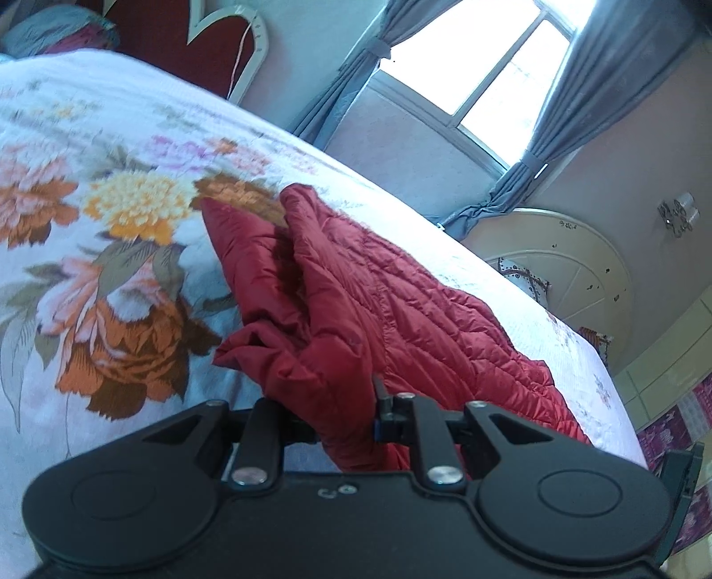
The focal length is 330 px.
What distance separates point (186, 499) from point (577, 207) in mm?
1922

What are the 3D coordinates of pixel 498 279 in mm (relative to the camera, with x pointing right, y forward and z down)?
(371, 746, -54)

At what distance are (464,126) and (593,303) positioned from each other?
1.312m

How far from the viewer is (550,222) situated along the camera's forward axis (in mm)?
1431

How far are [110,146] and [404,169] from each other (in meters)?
1.385

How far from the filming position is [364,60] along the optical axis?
1.037 m

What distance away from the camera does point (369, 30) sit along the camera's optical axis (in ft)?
3.395

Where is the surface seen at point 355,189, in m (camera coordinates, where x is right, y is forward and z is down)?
(0.021, 0.622, -0.218)

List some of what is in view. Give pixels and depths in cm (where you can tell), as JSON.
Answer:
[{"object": "red heart-shaped headboard", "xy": [192, 40], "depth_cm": 102.0}, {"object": "window", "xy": [480, 67]}, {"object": "round white panel", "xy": [574, 271], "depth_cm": 154.9}, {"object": "bed", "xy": [88, 356], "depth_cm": 14.4}]

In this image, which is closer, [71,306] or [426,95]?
[71,306]

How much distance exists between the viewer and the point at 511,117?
1259mm

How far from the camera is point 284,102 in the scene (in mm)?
1272

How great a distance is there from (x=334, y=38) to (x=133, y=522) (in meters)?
1.557

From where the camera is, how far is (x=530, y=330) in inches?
24.95

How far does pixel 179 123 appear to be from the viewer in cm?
39.5

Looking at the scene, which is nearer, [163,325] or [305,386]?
[305,386]

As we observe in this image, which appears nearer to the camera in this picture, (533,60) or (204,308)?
(204,308)

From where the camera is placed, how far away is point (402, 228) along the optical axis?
0.615 m
